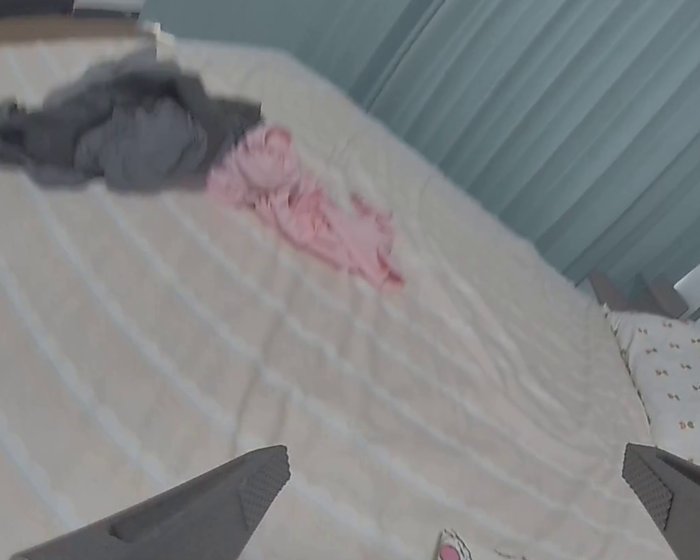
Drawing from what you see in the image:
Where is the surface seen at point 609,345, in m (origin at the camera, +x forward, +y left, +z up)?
(0.917, -0.802, -0.218)

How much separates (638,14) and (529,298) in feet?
4.082

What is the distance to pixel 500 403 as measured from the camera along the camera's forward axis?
1.665 feet

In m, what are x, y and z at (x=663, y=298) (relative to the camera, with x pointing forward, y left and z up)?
(1.155, -1.336, -0.087)

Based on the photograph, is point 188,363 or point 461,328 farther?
point 461,328

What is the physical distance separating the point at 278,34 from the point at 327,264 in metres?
1.521

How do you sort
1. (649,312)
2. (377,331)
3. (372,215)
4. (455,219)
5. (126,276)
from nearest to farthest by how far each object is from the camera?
(126,276) < (377,331) < (372,215) < (455,219) < (649,312)

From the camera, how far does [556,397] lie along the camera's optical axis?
59.3cm

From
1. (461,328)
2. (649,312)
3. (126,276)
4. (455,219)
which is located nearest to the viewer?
(126,276)

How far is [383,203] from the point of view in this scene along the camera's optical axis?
78.6 centimetres

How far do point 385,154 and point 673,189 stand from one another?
1292mm

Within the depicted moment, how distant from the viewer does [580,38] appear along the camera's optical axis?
1.019m

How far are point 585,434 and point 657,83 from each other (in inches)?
54.44

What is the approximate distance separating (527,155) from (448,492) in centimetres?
136.7

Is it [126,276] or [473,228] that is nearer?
[126,276]

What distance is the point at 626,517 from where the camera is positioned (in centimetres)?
42.3

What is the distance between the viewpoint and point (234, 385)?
0.363m

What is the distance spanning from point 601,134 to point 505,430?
1.313 metres

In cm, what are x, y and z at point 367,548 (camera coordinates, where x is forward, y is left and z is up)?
(28.7, -0.3, -24.6)

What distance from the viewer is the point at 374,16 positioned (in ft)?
4.329

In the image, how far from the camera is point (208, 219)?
0.510 meters

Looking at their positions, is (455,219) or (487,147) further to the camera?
(487,147)

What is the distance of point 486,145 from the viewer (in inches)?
53.89
